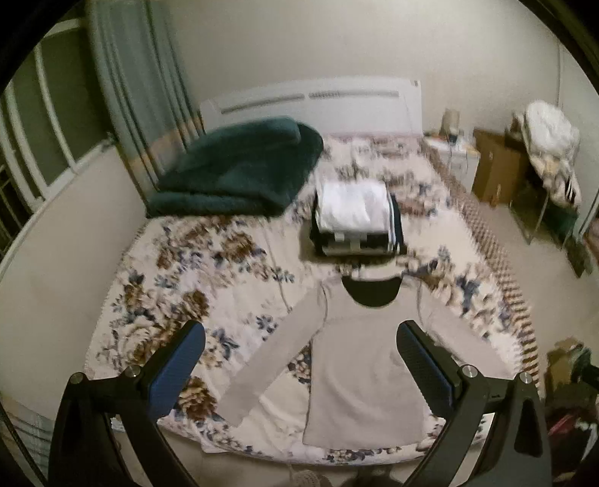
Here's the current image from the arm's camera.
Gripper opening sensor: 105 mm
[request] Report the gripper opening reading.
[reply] 105 mm
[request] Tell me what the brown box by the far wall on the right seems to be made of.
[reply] It seems to be made of cardboard.
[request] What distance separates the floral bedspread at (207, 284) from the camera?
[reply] It's about 80.1cm away.
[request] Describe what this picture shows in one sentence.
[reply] A robot's gripper is over a bed with a floral cover, on which a long-sleeved top is spread out near a stack of folded clothes and a dark green blanket.
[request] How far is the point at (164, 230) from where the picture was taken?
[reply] 109.2cm or so.
